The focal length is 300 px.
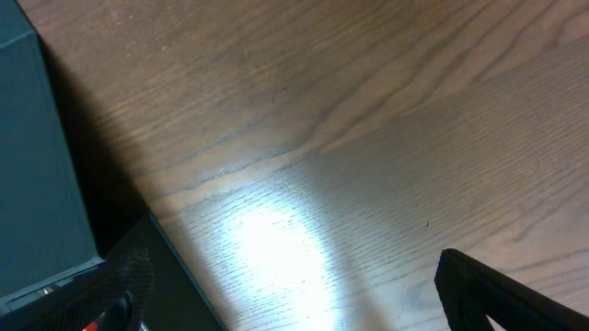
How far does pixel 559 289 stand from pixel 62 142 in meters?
0.504

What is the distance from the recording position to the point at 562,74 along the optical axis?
0.260 m

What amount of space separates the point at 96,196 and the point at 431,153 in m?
0.310

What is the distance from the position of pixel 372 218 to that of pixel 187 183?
179 mm

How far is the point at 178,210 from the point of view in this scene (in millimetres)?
279

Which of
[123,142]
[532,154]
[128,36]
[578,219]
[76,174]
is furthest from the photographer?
[578,219]

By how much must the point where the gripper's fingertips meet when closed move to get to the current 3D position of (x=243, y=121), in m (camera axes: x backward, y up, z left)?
(-0.163, 0.071, 0.041)

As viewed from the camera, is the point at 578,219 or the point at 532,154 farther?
the point at 578,219

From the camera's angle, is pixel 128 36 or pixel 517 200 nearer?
pixel 128 36

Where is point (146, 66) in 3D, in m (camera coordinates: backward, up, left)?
(-0.239, 0.079, 0.117)

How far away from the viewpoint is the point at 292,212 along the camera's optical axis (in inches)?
11.26

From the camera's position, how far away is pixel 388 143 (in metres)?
0.270

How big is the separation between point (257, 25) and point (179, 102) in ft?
0.295

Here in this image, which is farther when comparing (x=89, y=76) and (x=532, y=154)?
(x=532, y=154)

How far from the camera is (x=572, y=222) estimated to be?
1.005 feet

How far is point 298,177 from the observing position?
27.6 cm

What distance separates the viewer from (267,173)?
27.3 centimetres

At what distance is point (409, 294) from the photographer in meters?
0.324

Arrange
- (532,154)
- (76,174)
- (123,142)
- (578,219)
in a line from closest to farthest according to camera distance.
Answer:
(76,174) → (123,142) → (532,154) → (578,219)

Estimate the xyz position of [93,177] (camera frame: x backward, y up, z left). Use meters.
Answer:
(-0.265, -0.012, 0.177)

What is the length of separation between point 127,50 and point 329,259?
26.2 cm

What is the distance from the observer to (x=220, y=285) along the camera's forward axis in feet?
1.006

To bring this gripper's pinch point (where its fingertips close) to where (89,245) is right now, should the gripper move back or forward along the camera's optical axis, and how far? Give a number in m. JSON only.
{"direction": "forward", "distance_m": 0.103}

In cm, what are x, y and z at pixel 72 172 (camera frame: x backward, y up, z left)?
(-20.7, -0.6, 15.4)

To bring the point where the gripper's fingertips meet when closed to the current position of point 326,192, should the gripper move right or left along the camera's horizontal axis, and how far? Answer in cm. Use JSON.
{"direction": "right", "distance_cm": 3.3}

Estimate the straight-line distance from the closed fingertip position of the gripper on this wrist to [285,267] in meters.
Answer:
0.221

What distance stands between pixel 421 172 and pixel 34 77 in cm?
32.9
